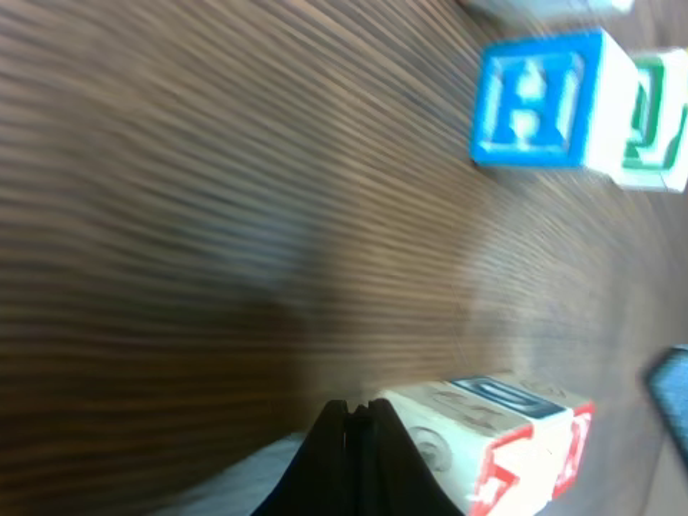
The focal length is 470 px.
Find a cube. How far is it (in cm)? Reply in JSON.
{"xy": [558, 79], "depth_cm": 10.8}
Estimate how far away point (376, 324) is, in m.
0.110
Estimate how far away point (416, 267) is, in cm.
11.7
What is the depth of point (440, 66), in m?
0.107
